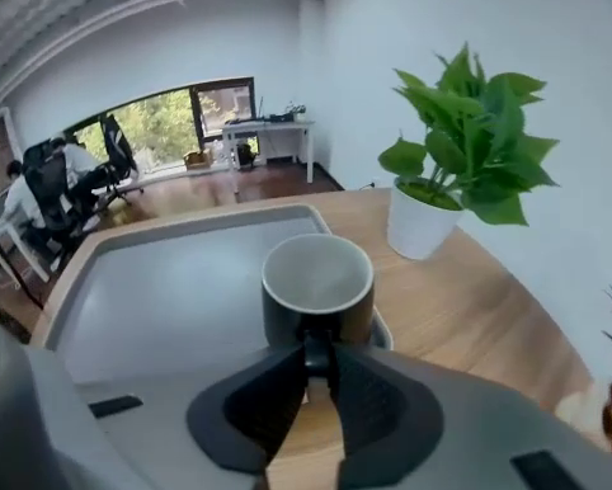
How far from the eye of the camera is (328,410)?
12.5 cm

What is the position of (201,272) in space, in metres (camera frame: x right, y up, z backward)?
(-0.132, -0.034, -0.224)

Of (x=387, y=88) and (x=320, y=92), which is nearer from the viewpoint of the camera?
(x=387, y=88)

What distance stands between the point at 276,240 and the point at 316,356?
0.190 m

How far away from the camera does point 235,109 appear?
2484mm

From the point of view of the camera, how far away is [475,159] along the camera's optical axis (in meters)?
0.145

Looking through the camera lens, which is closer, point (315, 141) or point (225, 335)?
point (225, 335)

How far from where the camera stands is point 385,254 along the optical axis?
26.6 cm

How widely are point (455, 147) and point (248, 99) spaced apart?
3.227 meters

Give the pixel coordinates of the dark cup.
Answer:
[316,286]

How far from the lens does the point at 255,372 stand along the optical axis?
0.068 meters

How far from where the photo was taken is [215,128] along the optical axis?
8.660 ft

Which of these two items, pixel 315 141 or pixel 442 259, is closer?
pixel 442 259

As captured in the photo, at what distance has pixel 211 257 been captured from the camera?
0.244 meters

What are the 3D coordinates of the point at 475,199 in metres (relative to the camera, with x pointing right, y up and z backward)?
(0.194, 0.053, -0.172)

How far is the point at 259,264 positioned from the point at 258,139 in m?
3.080

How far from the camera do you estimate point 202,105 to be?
2.367m

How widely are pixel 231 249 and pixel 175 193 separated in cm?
277.3
